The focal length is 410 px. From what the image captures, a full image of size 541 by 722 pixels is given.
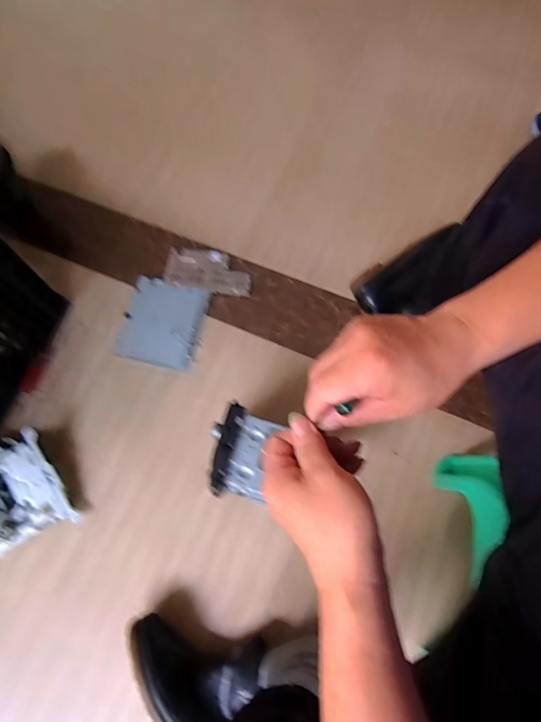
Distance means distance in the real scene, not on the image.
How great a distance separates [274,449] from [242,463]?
0.257 m

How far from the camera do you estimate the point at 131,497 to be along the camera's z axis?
0.752 meters

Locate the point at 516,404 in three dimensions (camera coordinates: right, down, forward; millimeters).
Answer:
(255, 45, 427)

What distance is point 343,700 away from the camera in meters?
0.228

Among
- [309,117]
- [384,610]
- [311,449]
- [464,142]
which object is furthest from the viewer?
[309,117]

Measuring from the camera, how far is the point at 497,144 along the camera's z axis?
1679 mm

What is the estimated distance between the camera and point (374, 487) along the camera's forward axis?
0.762 metres

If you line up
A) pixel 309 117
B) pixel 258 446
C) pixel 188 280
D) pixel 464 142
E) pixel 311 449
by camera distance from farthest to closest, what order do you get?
pixel 309 117 > pixel 464 142 > pixel 188 280 > pixel 258 446 > pixel 311 449

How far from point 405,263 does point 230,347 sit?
0.373m

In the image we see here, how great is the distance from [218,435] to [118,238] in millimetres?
589

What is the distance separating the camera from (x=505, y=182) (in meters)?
0.418

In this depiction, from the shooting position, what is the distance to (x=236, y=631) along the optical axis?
0.655 metres

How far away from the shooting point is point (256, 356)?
2.679 ft

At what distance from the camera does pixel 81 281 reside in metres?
0.877

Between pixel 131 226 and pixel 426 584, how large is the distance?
0.918 meters

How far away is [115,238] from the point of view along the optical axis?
3.071ft

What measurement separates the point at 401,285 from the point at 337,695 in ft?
2.243

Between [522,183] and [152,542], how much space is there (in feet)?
2.428

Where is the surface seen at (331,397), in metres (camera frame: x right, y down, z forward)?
(0.042, 0.025, 0.286)

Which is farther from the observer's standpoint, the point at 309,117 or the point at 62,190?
the point at 309,117

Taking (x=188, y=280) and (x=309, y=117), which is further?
(x=309, y=117)

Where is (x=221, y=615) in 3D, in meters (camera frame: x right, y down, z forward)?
(-0.080, 0.414, 0.668)
